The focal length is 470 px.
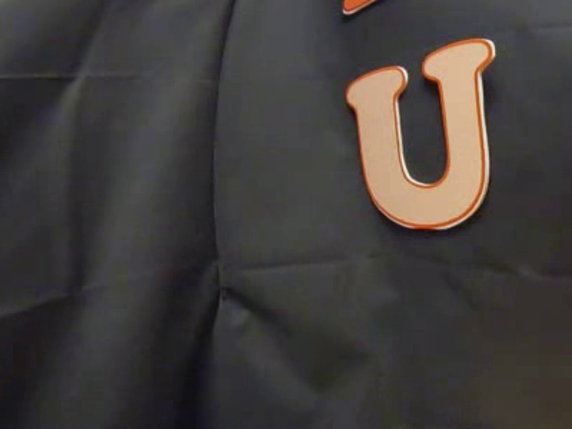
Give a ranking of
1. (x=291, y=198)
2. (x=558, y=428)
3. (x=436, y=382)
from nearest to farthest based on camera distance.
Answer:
(x=558, y=428) < (x=436, y=382) < (x=291, y=198)

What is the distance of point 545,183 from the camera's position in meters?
0.543

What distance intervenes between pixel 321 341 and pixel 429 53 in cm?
58.4

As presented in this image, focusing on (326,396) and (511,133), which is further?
(326,396)

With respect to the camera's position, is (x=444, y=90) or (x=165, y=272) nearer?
(x=444, y=90)

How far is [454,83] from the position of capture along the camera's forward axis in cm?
64.5

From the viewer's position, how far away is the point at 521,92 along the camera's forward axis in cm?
56.7

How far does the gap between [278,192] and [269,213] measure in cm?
4.7

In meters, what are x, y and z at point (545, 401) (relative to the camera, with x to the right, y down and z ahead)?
(0.373, 0.314, 0.542)

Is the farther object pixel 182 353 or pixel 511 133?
pixel 182 353

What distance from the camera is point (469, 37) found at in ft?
2.067

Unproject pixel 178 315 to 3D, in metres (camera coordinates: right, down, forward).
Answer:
(-0.212, 0.191, 0.838)

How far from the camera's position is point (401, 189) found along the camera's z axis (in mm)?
720

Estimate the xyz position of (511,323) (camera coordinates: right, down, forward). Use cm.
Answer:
(32.3, 17.8, 58.4)

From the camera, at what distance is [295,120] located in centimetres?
87.9

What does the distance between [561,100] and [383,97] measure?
296 mm

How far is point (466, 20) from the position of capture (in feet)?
2.087

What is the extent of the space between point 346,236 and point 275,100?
1.148 ft

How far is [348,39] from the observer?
81.1 centimetres

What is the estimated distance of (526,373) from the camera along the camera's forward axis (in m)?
0.565

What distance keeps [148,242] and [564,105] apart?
720 mm

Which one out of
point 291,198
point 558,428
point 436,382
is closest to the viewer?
point 558,428

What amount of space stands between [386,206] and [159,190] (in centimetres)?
43.8
